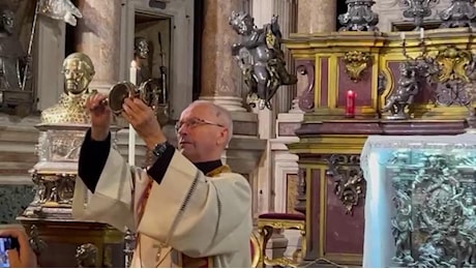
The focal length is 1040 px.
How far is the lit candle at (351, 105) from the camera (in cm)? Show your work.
Endpoints: (350, 89), (350, 117)
Actual size: about 19.2 cm
Apparent size = 117 - 89 = 28 px
Distance = focal length * actual size / apparent size = 1040 * 19.2 / 28 = 713.1 cm
